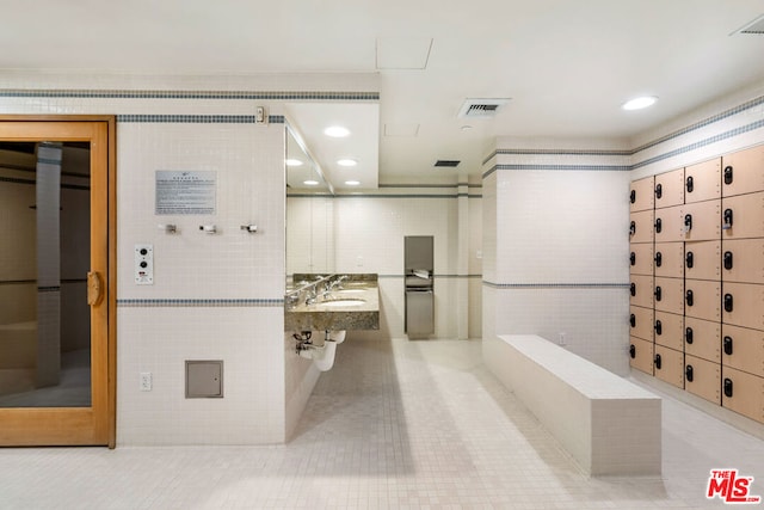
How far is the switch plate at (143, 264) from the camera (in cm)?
255.5
